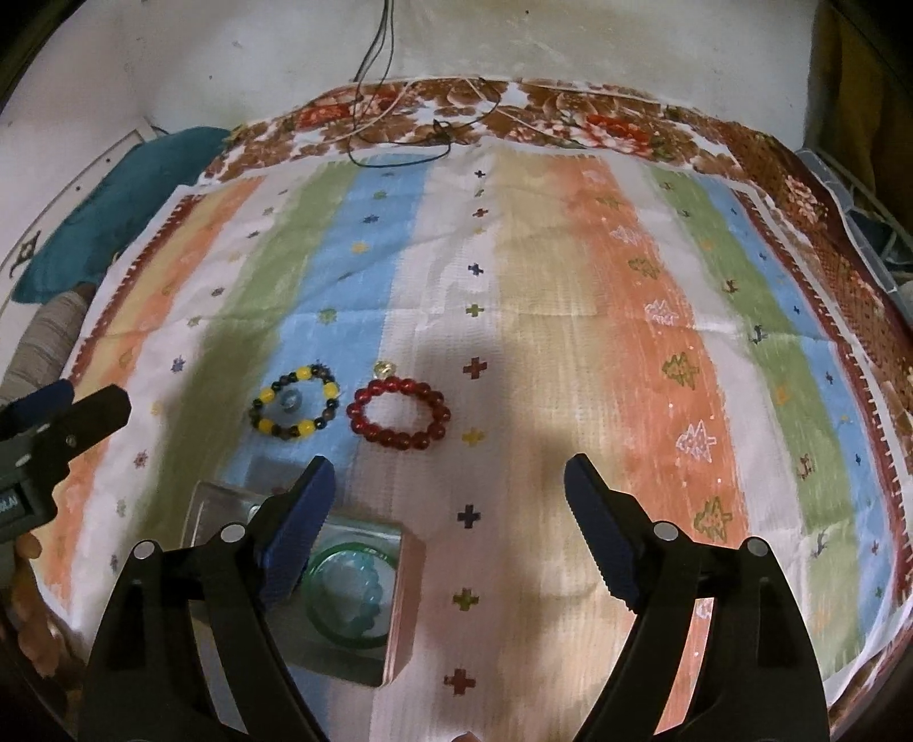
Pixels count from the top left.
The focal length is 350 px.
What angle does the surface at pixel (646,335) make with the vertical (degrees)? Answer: 90
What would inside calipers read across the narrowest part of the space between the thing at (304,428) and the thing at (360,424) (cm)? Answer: 1.0
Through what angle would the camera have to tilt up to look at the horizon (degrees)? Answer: 57
